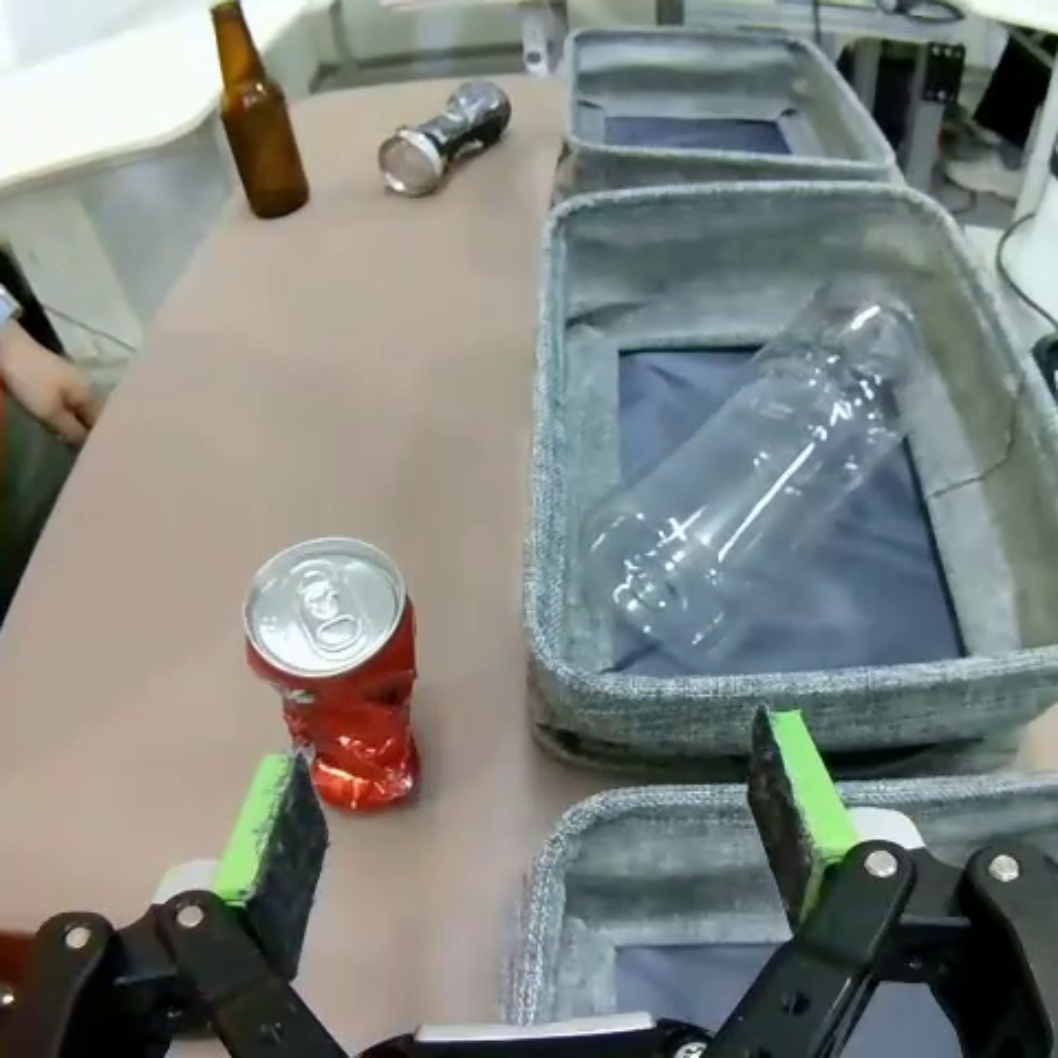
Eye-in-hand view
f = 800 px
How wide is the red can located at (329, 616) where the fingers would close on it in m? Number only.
0.049
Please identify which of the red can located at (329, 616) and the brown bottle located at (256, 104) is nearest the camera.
red can
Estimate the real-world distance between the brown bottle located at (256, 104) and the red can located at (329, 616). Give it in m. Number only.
0.475
